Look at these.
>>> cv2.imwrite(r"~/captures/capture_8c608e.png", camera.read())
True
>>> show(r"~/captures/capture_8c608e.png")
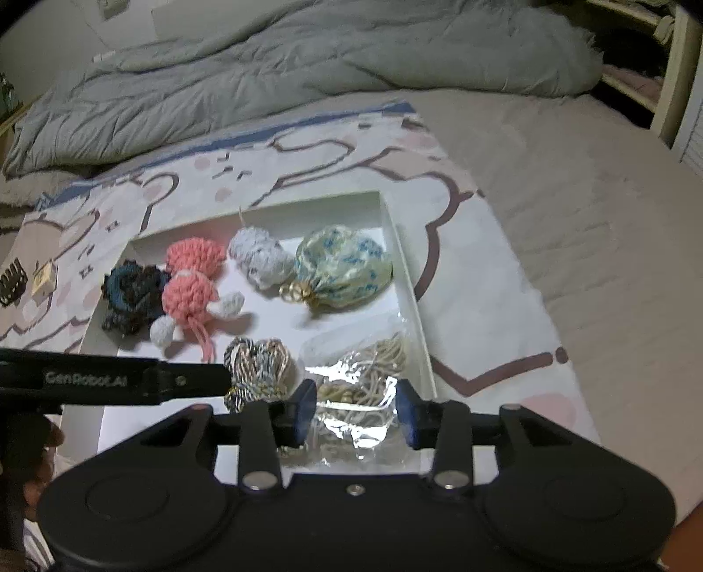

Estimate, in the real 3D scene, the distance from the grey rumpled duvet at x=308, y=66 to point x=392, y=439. 77.4 cm
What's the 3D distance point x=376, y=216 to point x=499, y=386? 21.6 cm
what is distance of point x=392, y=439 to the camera 19.5 cm
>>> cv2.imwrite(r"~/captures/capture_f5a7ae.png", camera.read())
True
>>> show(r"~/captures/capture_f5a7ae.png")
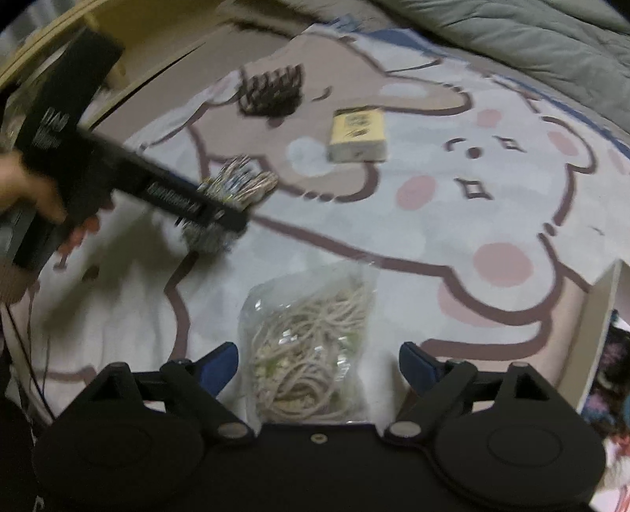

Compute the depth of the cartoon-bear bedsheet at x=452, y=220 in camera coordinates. 21.6 cm
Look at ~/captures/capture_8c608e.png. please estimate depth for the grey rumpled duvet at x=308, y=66 60.6 cm
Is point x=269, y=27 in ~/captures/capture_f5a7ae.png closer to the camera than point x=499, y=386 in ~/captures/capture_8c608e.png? No
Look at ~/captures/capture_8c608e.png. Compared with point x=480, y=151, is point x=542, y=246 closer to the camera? Yes
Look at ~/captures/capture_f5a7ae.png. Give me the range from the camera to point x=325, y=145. 29.7 cm
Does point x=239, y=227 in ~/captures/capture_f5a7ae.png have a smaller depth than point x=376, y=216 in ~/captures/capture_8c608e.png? Yes
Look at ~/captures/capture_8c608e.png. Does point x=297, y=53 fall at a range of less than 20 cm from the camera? No
